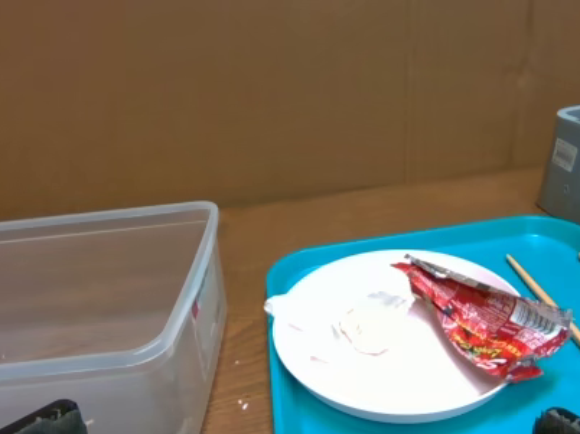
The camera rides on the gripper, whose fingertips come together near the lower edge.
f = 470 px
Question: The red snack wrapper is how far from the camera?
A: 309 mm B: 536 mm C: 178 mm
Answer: A

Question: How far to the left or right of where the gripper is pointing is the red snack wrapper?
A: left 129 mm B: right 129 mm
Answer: B

